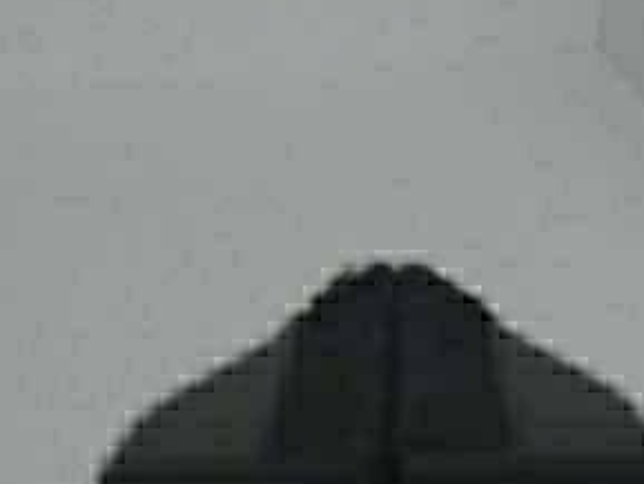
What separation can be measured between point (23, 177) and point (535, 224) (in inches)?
15.27

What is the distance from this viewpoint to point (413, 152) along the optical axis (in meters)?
1.114

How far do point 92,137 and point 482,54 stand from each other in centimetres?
35.1

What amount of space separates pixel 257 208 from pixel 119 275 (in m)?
0.122

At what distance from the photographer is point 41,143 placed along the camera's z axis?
1151 millimetres

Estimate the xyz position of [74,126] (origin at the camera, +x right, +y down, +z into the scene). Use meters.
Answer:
(-0.197, -0.093, 1.174)

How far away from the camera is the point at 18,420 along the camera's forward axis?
0.854 meters

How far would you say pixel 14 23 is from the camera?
3.938 ft

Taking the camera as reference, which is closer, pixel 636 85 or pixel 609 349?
pixel 609 349

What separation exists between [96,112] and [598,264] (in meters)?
0.451

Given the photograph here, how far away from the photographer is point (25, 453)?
0.827 meters

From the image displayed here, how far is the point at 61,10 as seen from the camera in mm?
1201

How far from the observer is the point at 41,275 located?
3.237 feet

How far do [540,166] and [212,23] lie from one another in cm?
31.9

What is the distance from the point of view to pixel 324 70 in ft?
4.102

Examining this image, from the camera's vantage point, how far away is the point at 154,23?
1.217 m

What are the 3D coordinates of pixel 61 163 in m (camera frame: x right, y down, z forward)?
(-0.199, -0.060, 1.122)

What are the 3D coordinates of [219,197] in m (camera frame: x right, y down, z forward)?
(-0.075, -0.033, 1.067)

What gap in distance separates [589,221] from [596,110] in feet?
0.589
